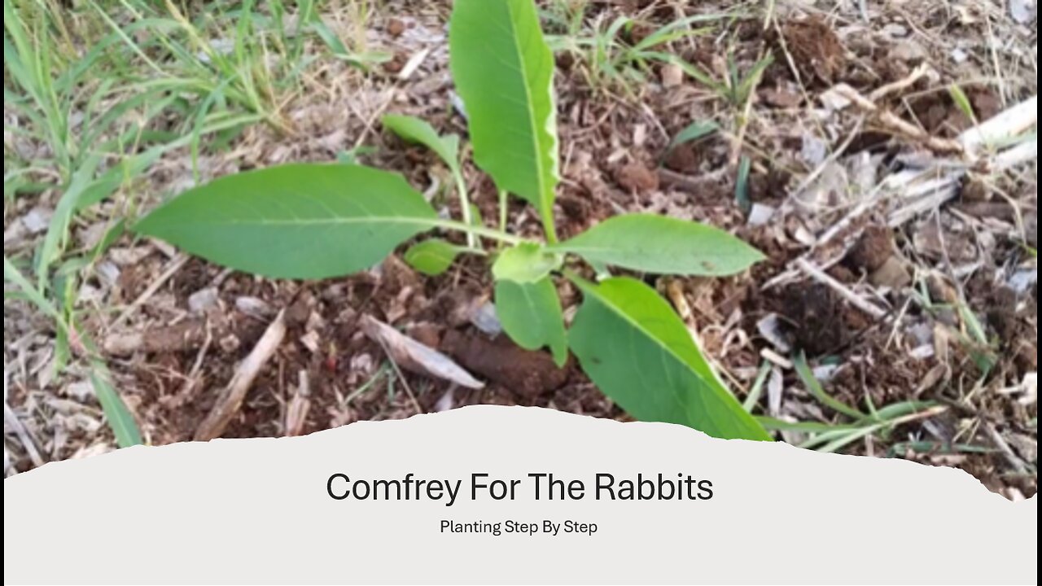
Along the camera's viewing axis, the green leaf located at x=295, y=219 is sixty-two centimetres out.
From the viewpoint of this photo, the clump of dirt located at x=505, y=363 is sixty-four centimetres away.
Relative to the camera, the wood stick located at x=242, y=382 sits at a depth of sixty-four centimetres.
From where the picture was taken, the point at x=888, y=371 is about sixty-five centimetres away.
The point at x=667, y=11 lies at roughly seventy-three centimetres from the camera.
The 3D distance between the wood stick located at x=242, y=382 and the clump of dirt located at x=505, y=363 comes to eleven centimetres.
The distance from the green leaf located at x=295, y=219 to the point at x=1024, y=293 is thirty-one centimetres.
